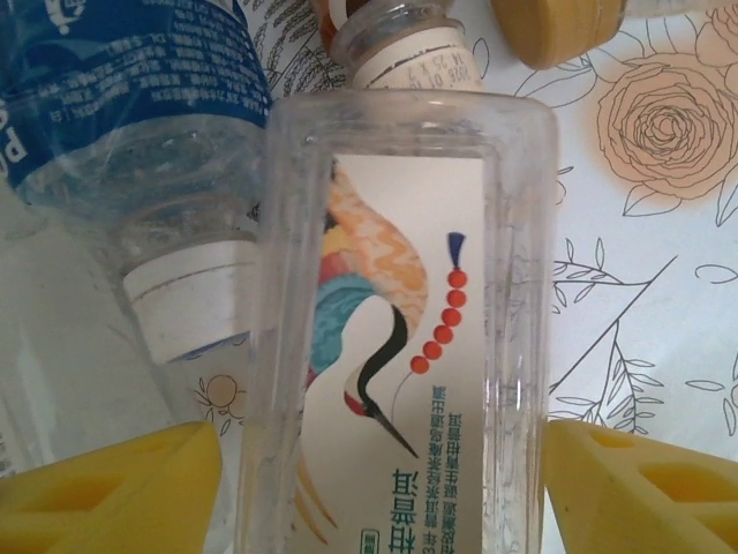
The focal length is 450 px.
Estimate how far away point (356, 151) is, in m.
0.077
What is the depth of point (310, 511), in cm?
7.3
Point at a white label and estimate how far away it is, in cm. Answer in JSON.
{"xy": [390, 479], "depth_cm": 7.1}
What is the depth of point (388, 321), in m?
0.073
